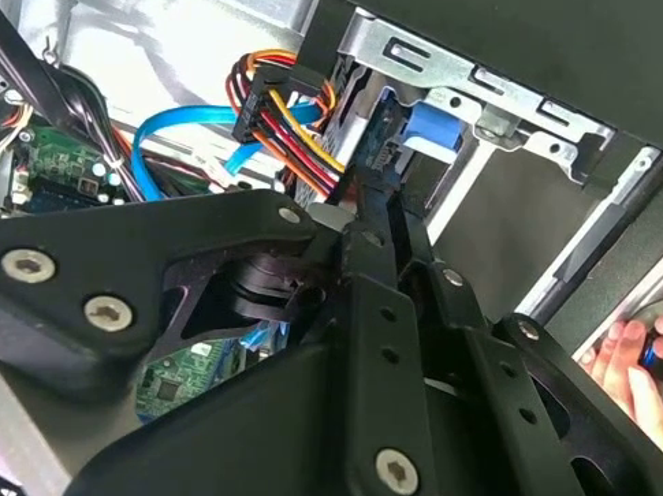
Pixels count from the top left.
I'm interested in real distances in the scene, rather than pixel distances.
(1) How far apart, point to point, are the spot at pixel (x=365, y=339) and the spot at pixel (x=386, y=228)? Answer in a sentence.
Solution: It's about 47 mm.
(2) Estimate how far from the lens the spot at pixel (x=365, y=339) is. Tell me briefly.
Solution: Somewhere near 83 mm.
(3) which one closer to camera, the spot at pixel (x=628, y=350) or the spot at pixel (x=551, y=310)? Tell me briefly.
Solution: the spot at pixel (x=551, y=310)
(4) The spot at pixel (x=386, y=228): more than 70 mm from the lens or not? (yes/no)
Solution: Yes.
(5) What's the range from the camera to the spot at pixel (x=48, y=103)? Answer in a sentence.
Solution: It's 196 mm away.
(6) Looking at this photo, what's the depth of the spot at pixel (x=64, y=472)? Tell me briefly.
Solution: 61 mm or so.
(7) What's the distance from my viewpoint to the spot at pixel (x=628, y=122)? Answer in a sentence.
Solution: The spot at pixel (x=628, y=122) sits about 145 mm away.
